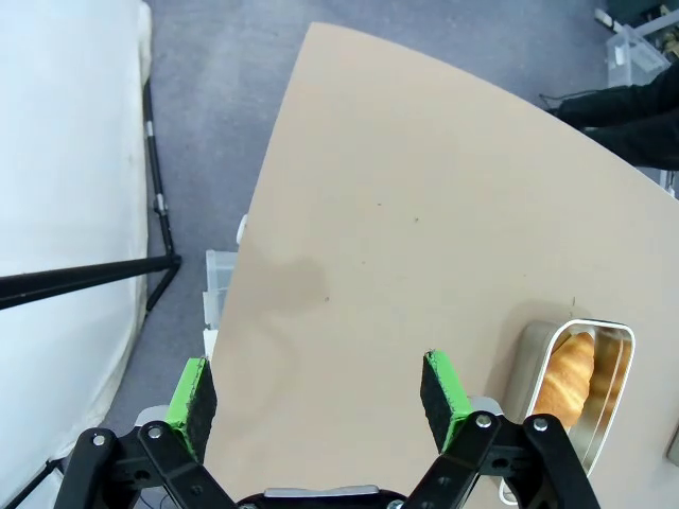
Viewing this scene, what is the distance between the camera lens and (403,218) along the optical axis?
301 mm

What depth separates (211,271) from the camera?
1076 millimetres

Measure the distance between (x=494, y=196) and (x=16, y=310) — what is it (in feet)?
2.605

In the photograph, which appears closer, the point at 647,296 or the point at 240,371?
the point at 240,371

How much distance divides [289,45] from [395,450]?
1190mm

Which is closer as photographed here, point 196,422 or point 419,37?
point 196,422

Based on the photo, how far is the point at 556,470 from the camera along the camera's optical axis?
0.244ft

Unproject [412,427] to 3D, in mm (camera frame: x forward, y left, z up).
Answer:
(315, -64, -148)

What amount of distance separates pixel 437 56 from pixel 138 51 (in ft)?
3.310

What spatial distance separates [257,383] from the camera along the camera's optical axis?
0.961 ft

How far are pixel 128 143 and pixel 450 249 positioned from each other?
105.2 centimetres

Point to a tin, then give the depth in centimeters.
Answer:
(530, 355), 29.9 centimeters

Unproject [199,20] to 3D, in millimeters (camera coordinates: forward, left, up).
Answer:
(1047, 463, 795)

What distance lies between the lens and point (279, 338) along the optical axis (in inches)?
11.54

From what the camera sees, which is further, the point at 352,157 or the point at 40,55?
the point at 40,55

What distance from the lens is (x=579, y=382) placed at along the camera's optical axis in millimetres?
291

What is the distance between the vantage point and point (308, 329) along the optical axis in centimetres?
29.6

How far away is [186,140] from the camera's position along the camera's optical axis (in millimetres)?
1081
